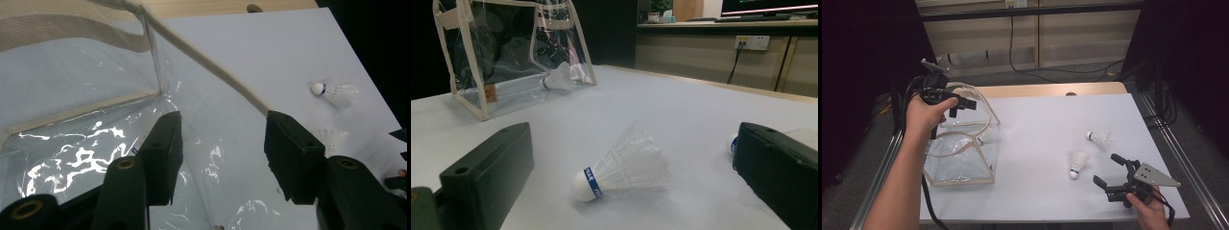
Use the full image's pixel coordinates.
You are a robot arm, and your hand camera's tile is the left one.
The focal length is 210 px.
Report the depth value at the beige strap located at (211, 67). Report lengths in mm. 141 millimetres
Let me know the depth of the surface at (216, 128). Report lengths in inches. 14.0 inches
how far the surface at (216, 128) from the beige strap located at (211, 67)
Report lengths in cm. 22.1 centimetres
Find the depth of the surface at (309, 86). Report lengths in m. 0.465 metres
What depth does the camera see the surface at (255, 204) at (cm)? 33.5 centimetres
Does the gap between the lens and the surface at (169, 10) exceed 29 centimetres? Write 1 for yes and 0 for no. 1
